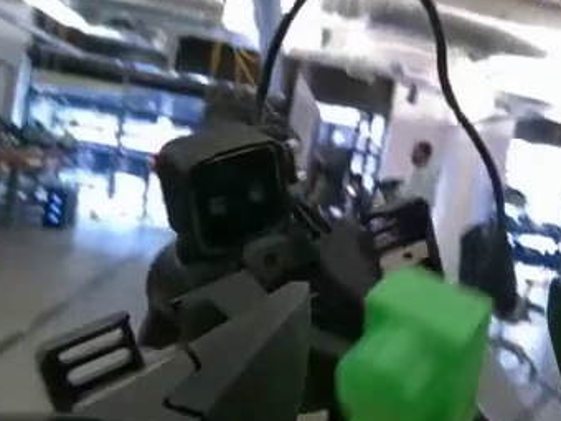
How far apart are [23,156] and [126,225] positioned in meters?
1.168

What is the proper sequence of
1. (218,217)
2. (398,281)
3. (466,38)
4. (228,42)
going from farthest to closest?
(228,42) → (466,38) → (218,217) → (398,281)

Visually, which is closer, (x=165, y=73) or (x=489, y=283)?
(x=489, y=283)

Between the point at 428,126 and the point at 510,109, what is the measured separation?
34.24 inches

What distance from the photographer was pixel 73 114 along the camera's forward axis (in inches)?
235.84

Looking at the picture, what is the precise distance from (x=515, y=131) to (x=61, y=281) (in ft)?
14.284

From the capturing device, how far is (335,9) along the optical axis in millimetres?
4188

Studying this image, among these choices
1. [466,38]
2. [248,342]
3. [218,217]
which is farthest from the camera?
[466,38]

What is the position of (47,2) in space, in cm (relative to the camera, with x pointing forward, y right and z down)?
(566.7, -224.7, -204.1)

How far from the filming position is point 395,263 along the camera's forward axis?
0.276 m

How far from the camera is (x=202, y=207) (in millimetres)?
248

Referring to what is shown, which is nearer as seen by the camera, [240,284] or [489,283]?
[240,284]

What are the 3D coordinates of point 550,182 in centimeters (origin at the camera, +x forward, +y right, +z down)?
(495.3, 267.5, -27.9)

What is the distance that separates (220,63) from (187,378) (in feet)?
19.405

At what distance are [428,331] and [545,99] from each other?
18.311ft

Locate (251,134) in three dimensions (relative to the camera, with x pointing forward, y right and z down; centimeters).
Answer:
(25.7, -1.3, -3.6)

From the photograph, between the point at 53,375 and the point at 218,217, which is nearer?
the point at 53,375

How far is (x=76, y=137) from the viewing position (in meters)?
6.020

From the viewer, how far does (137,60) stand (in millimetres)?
5926

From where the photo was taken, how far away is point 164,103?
231.60 inches

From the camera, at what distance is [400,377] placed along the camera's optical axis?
0.134 m

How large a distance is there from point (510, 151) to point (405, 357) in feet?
18.112

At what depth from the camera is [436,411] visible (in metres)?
0.138
